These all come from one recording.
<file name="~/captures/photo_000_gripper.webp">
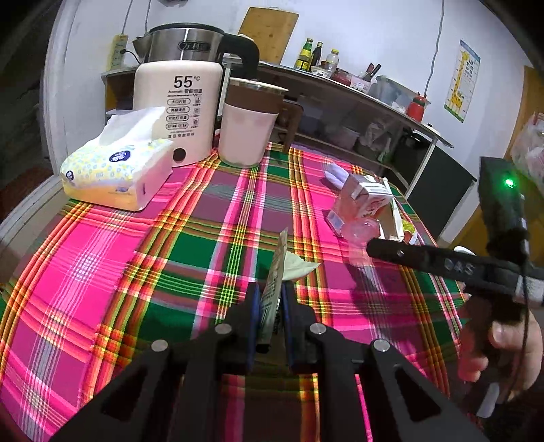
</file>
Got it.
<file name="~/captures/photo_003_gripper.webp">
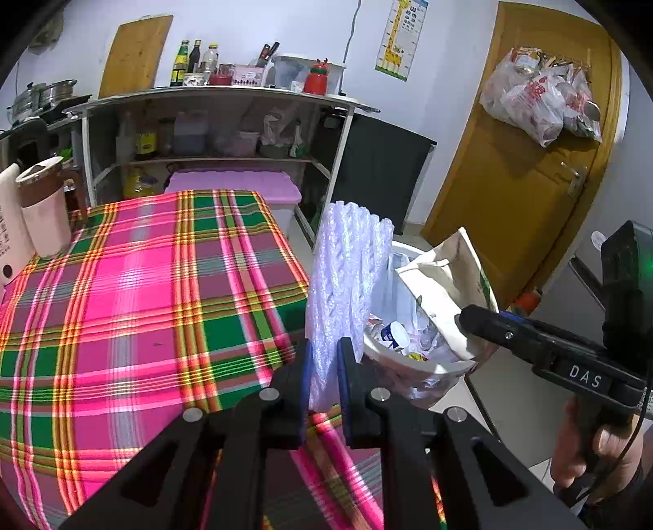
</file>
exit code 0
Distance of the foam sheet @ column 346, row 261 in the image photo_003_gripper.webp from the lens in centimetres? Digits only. 12
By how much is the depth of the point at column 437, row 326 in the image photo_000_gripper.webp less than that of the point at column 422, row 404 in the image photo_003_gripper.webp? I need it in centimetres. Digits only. 9
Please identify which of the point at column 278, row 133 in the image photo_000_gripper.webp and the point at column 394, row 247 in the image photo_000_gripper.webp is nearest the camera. point at column 394, row 247 in the image photo_000_gripper.webp
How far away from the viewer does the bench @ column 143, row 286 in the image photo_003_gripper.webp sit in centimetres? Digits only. 22
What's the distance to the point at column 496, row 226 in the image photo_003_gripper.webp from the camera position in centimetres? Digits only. 110
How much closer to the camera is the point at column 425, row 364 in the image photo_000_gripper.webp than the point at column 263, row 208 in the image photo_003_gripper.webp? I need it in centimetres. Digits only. 27
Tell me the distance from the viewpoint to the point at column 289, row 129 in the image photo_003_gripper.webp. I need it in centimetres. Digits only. 100
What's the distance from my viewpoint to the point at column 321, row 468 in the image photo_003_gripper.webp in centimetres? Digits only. 14
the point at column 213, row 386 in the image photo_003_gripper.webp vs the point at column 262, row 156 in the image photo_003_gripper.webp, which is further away point at column 262, row 156 in the image photo_003_gripper.webp
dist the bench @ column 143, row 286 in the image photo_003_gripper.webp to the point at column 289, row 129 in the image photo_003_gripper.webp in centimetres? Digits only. 105
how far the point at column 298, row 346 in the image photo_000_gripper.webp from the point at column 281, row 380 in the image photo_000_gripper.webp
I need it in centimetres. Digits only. 7
